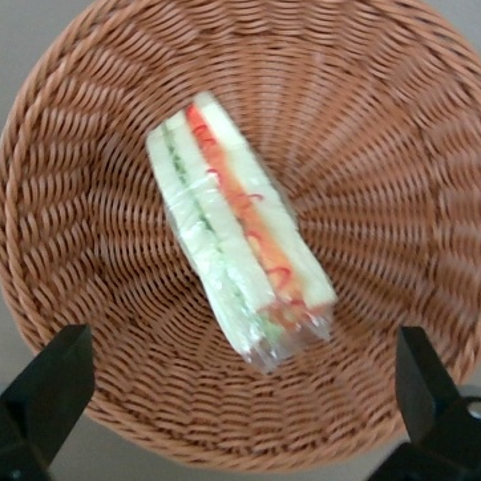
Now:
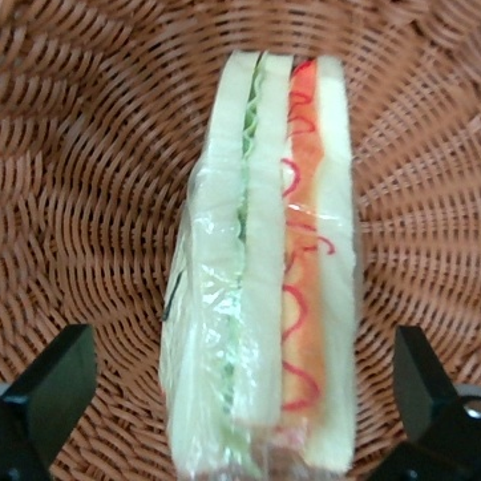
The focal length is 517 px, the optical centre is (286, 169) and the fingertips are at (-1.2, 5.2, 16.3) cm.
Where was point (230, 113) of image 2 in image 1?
[163, 170]
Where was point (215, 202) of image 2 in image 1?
[183, 220]
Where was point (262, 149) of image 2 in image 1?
[193, 174]
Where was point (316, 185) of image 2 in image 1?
[232, 169]
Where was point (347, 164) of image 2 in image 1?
[243, 146]
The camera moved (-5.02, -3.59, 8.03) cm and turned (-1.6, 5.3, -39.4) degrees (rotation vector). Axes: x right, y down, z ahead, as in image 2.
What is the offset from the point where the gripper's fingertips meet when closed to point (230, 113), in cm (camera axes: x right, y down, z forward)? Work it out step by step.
Match in image 1: (163, 170)
Lens distortion: small
Corrected for the turn = (163, 170) rotated by (1.6, -5.3, 39.4) degrees = (148, 60)
Shift in x = 148 - 230 = -82 px
Pixels from centre = 148 - 286 = -138 px
Depth = (focal length * move right - pixels from centre * move ahead) / shift = (517 * (-5.02) - (-138) * 8.03) / (-82) = (-2595.34 - (-1108.14)) / (-82) = -1487.2 / (-82) = 18.1 cm
Right of the camera = (x - centre x) * depth / focal length = (230 - 286) * 18.1 / 517 = -2.0 cm
Down from the camera = (y - centre y) * depth / focal length = (113 - 169) * 18.1 / 517 = -2.0 cm
Offset = (right, down, depth) - fingertips = (-2.0, -2.0, 18.1) - (-1.2, 5.2, 16.3) = (-0.8, -7.2, 1.8) cm
Between the fingers? no
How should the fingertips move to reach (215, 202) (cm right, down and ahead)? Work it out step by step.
Match in image 1: (183, 220)
Lens distortion: small
Corrected for the turn = (183, 220) rotated by (1.6, -5.3, 39.4) degrees = (131, 113)
Shift in y = 113 - 202 = -89 px
Pixels from centre = 113 - 169 = -56 px
Depth = (focal length * move down - pixels from centre * move ahead) / shift = (517 * (-3.59) - (-56) * 8.03) / (-89) = (-1856.03 - (-449.68)) / (-89) = -1406.35 / (-89) = 15.8 cm
Right of the camera = (x - centre x) * depth / focal length = (215 - 286) * 15.8 / 517 = -2.2 cm
Down from the camera = (y - centre y) * depth / focal length = (202 - 169) * 15.8 / 517 = 1.0 cm
Offset = (right, down, depth) - fingertips = (-2.2, 1.0, 15.8) - (-1.2, 5.2, 16.3) = (-1.0, -4.2, -0.5) cm
Between the fingers? no
